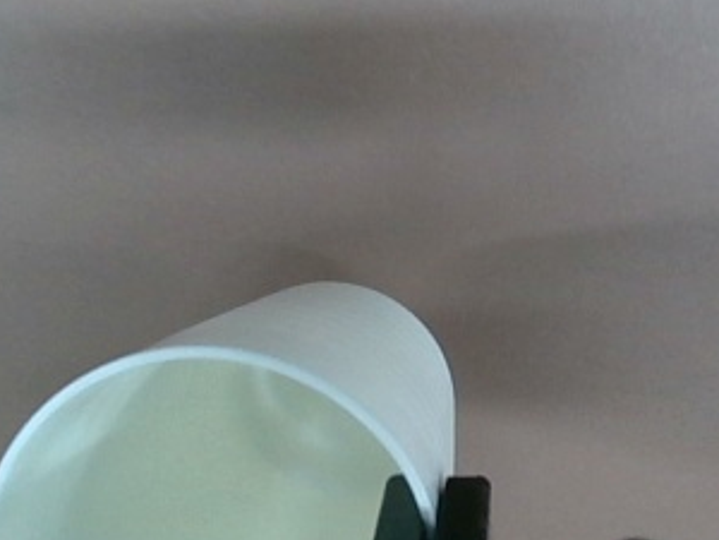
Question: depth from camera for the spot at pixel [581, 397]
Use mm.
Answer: 272

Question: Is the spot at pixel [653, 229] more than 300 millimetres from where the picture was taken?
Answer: No

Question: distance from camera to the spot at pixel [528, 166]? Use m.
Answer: 0.256

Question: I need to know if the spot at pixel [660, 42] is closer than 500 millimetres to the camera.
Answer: Yes

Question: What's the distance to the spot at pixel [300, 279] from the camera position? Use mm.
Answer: 278

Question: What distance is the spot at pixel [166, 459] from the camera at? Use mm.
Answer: 206

